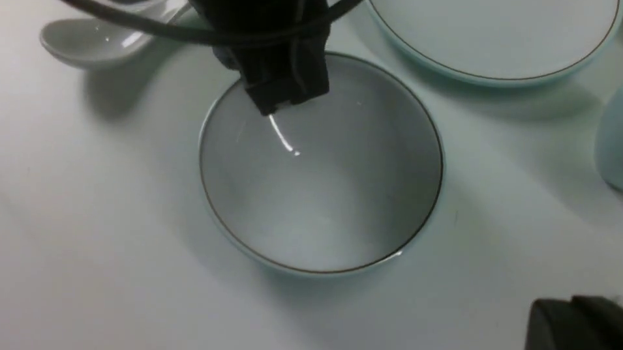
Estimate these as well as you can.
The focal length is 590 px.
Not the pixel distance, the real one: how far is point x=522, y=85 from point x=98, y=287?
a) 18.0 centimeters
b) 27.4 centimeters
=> b) 27.4 centimeters
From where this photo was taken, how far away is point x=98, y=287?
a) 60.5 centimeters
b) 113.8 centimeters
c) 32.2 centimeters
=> c) 32.2 centimeters
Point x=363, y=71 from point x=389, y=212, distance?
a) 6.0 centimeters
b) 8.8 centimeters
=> b) 8.8 centimeters
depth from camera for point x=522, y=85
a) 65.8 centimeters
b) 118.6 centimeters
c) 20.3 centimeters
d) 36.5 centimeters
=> d) 36.5 centimeters
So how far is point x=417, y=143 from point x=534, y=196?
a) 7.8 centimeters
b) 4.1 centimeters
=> a) 7.8 centimeters
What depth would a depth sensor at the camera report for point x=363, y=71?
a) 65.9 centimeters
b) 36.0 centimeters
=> b) 36.0 centimeters
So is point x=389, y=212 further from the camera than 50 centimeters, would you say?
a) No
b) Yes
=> a) No
